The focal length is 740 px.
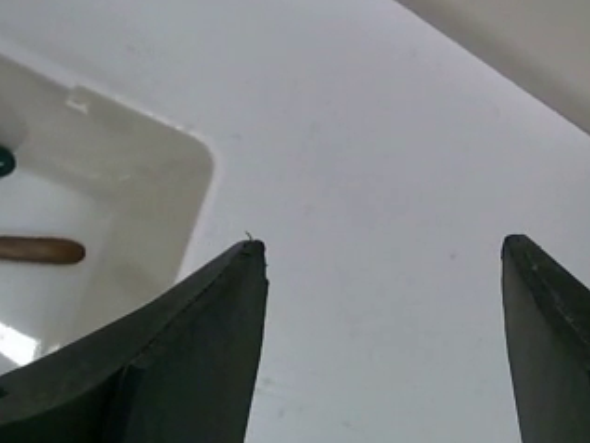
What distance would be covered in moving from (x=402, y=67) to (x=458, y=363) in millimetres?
208

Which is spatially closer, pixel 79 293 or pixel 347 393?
pixel 79 293

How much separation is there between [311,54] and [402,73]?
77mm

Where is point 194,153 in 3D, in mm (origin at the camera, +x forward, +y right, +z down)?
(318, -41, -29)

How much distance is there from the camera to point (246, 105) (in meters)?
0.440

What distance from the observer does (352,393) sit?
0.435m

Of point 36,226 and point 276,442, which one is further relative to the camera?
point 276,442

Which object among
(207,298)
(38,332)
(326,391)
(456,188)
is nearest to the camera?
(207,298)

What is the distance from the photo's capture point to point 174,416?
95mm

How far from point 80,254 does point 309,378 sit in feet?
0.466

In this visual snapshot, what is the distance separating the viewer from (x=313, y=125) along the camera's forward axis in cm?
46.2

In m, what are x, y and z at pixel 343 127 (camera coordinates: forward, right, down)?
(0.475, 0.032, -0.061)

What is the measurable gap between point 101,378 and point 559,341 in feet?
0.173

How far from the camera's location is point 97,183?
370 millimetres

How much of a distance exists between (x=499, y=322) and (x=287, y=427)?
0.596 ft

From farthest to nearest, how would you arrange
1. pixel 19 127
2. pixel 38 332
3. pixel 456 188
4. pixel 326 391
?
pixel 456 188 → pixel 326 391 → pixel 38 332 → pixel 19 127

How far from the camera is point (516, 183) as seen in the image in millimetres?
553

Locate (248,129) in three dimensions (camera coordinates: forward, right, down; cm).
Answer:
(43.7, -2.6, -5.4)

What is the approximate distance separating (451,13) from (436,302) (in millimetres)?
221

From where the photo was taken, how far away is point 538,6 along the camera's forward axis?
509 millimetres

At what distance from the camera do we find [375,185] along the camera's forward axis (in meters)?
0.478

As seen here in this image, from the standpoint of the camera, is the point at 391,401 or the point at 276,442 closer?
the point at 276,442

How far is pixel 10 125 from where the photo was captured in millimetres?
332
